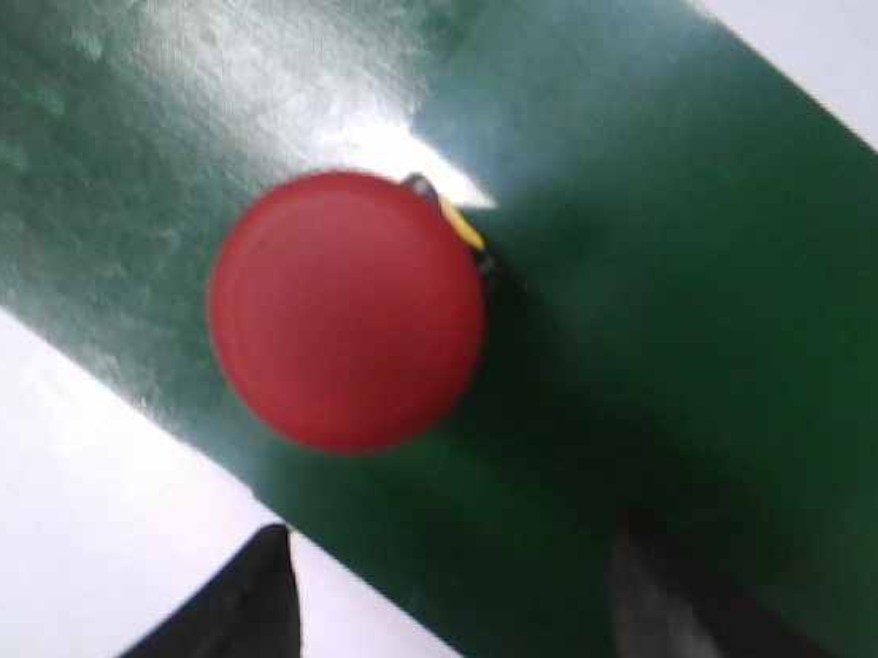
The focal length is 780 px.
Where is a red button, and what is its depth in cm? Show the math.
Position in the image: (346, 290)
Endpoints: (346, 172), (346, 452)
Apparent size = 452 - 172 = 280 px
Actual size ≈ 3.7 cm
Depth = focal length · actual size / apparent size = 780 · 3.7 / 280 = 10.3 cm
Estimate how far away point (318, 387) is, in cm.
10.4
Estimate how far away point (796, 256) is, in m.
0.174
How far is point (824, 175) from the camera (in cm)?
17.1
